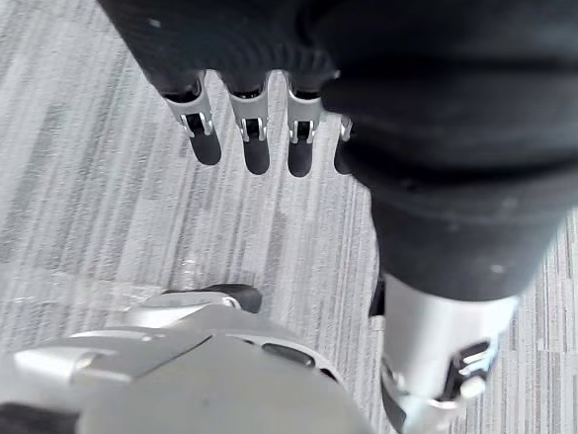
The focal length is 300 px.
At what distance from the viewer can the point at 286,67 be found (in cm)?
6.5

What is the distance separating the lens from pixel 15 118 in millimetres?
494

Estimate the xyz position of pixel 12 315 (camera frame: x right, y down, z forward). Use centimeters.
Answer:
(-41.5, 14.8, 44.3)

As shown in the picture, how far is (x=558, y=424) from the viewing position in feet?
3.122

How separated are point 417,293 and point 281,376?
107 mm

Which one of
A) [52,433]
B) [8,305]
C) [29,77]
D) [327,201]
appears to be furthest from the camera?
[327,201]

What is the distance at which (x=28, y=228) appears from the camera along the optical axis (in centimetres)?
47.2

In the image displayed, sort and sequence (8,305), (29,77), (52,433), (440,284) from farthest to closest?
(29,77), (8,305), (440,284), (52,433)

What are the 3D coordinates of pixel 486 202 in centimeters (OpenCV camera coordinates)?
(5.0, -0.4, 7.5)

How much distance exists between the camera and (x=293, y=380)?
176 millimetres

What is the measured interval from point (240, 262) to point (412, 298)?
508mm

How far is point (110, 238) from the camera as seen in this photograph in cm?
51.2

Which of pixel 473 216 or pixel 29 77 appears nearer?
pixel 473 216

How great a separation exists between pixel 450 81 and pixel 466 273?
6.1cm

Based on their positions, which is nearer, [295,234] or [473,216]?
[473,216]

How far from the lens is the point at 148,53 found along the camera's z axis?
0.221 feet

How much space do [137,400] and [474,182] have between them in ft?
0.482

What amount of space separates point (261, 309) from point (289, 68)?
573 millimetres

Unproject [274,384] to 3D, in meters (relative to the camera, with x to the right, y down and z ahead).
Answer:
(-0.008, 0.094, 0.165)

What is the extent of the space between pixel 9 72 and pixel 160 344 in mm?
601

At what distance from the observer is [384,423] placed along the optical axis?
2.175 ft

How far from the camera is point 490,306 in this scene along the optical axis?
103 mm

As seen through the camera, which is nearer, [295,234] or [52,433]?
[52,433]
